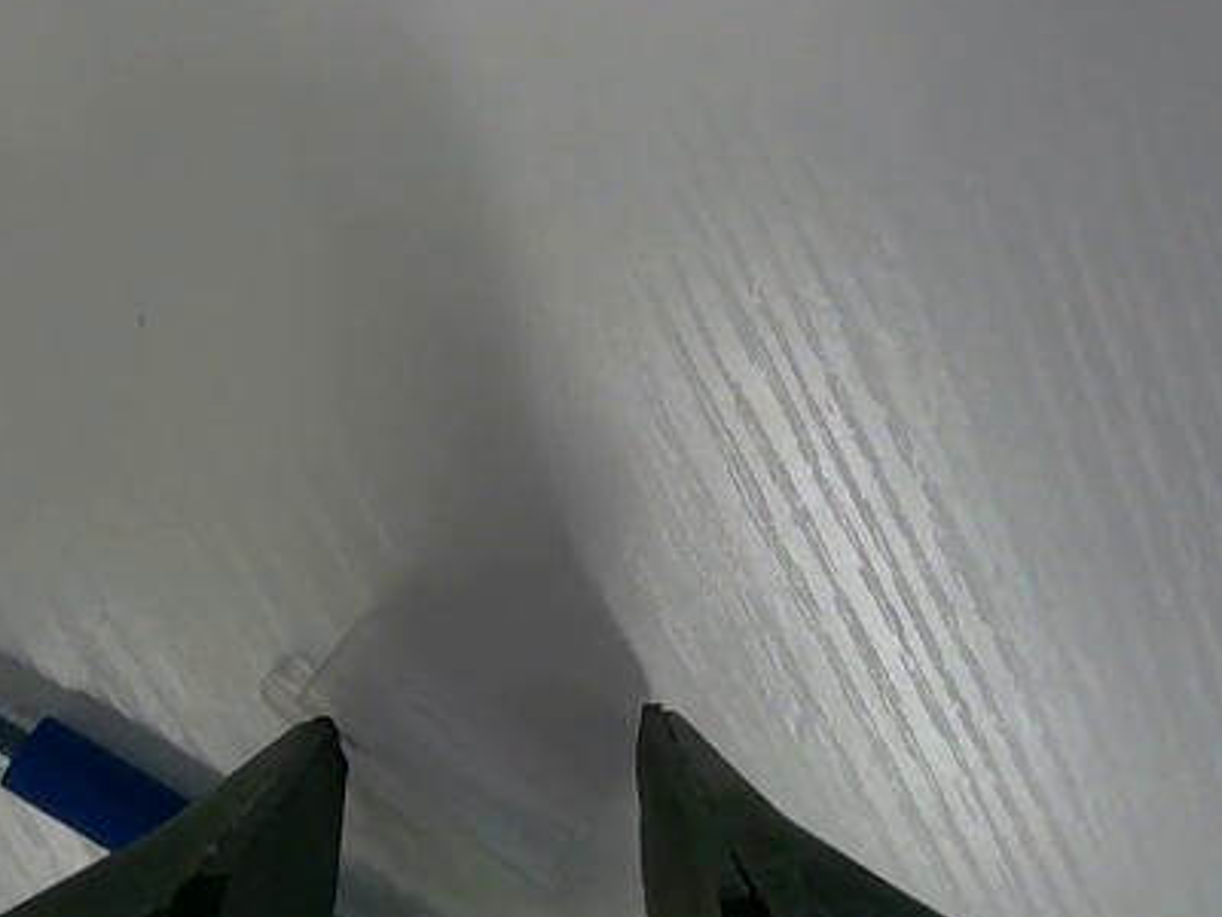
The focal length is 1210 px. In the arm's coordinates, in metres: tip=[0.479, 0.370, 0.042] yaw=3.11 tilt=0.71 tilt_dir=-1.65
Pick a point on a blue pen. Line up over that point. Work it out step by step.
Blue pen: pixel (53, 768)
Spot straight below the gripper: (489, 724)
Error right in the image ≈ -0.054 m
Error up in the image ≈ -0.003 m
Image right, in the arm's axes = (cos(yaw), sin(yaw)) = (cos(3.11), sin(3.11)) = (-1.000, 0.032)
Image up, in the arm's axes = (-sin(yaw), cos(yaw)) = (-0.032, -1.000)
Move = error right × image right + error up × image up = -0.054 × (-1.000, 0.032) + (-0.003) × (-0.032, -1.000) = (0.054, 0.001) m
Target = tip + move = (0.479, 0.370) + (0.054, 0.001) = (0.533, 0.371) m
Length of the move = √(0.054² + 0.001²) = 0.054 m
Lined up to begin with (within 0.02 m)? 0.054 ≥ 0.02, so no
